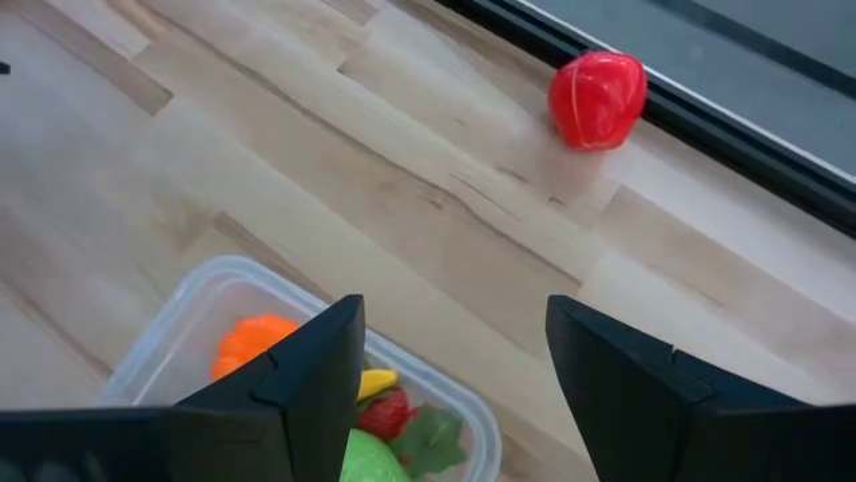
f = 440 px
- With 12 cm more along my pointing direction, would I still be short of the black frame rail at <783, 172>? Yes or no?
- yes
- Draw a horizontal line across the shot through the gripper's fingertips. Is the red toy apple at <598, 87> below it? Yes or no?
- no
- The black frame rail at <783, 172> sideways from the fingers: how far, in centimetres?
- 21.5 cm right
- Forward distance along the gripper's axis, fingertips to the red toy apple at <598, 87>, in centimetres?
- 18.2 cm
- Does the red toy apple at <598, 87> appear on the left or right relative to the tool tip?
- right
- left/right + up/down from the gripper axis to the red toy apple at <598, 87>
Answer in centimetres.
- 9.2 cm right; 4.9 cm up
